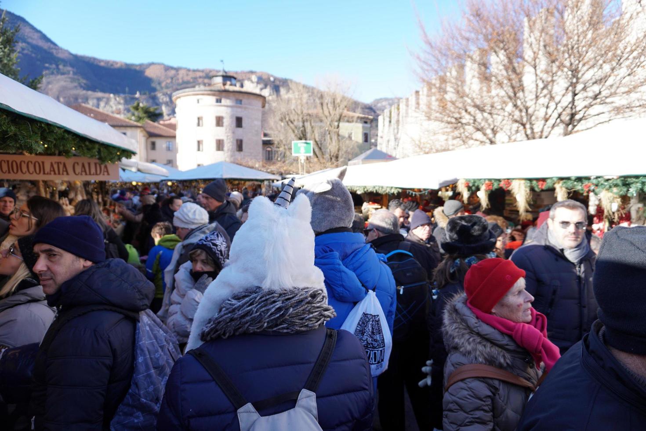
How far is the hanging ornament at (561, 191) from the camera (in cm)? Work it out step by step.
Opposite edges: (558, 179), (561, 201)
Physical size ≈ 28.2 cm
Apparent size = √((561 - 558)² + (201 - 179)²) = 22 px
Focal length ≈ 400 px
Depth = focal length × physical size / apparent size = 400 × 28.2 / 22 = 512.7 cm
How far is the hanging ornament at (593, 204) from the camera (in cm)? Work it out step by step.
Opposite edges: (593, 192), (592, 215)
Physical size ≈ 29.5 cm
Apparent size = √((593 - 592)² + (215 - 192)²) = 23 px
Depth = focal length × physical size / apparent size = 400 × 29.5 / 23 = 513.0 cm
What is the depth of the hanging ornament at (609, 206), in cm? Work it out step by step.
Opposite edges: (607, 190), (615, 219)
Physical size ≈ 35.4 cm
Apparent size = √((615 - 607)² + (219 - 190)²) = 30 px
Depth = focal length × physical size / apparent size = 400 × 35.4 / 30 = 472.0 cm
